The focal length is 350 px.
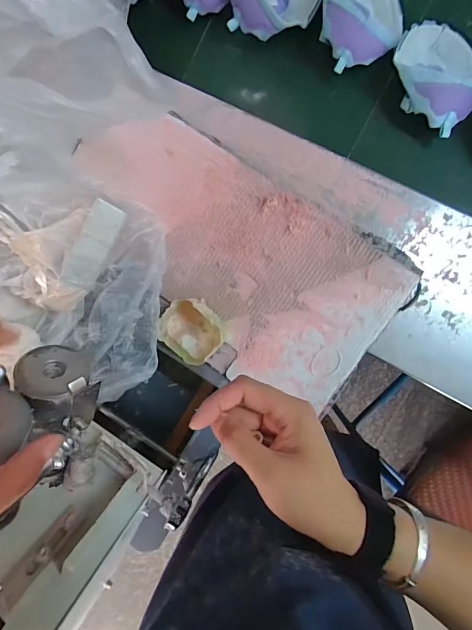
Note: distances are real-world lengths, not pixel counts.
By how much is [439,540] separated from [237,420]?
0.20 meters

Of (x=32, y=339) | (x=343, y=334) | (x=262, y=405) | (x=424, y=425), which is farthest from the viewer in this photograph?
(x=424, y=425)

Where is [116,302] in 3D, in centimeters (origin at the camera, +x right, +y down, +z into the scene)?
(-15.8, -1.7, 45.7)

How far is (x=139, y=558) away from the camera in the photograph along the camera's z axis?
1.52m

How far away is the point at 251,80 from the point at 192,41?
0.421ft

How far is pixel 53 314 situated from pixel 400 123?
1.875 feet

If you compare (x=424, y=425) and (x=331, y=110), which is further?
(x=424, y=425)

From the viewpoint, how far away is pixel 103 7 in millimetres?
324

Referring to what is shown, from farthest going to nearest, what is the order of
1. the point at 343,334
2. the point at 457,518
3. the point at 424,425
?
the point at 424,425 > the point at 457,518 > the point at 343,334

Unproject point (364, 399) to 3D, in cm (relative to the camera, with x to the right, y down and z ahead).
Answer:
(47.4, 31.3, 128.2)

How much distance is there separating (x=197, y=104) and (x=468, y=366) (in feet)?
1.94

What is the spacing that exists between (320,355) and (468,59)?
18.49 inches

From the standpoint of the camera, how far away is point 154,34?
2.035 ft

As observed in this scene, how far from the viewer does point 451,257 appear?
1.670 ft

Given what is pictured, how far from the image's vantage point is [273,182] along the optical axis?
1.749ft

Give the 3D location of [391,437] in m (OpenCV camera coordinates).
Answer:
(0.569, 0.448, 1.271)

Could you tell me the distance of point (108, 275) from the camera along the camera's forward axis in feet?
1.59

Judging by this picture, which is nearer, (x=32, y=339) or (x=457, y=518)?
(x=32, y=339)

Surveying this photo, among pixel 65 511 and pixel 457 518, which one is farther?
pixel 457 518

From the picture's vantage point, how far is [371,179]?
516mm

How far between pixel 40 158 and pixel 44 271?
16.4 centimetres

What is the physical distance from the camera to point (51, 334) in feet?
1.41

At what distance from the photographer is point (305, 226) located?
1.731 feet
